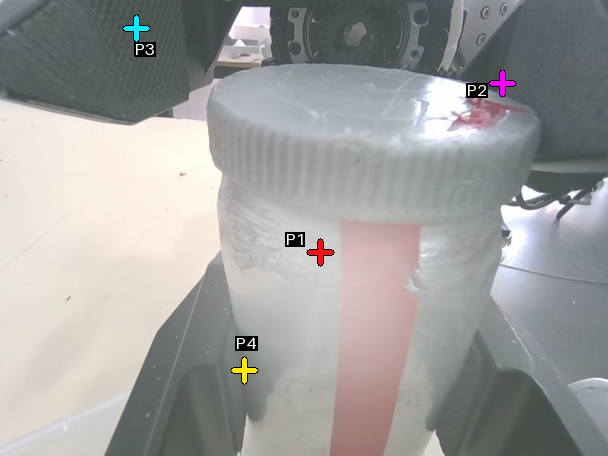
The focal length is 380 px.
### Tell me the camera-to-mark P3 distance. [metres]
0.064

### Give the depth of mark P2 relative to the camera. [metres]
0.071

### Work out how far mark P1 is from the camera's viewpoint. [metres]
0.053

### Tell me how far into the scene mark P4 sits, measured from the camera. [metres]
0.068

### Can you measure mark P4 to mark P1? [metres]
0.030

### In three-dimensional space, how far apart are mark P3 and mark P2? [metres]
0.067

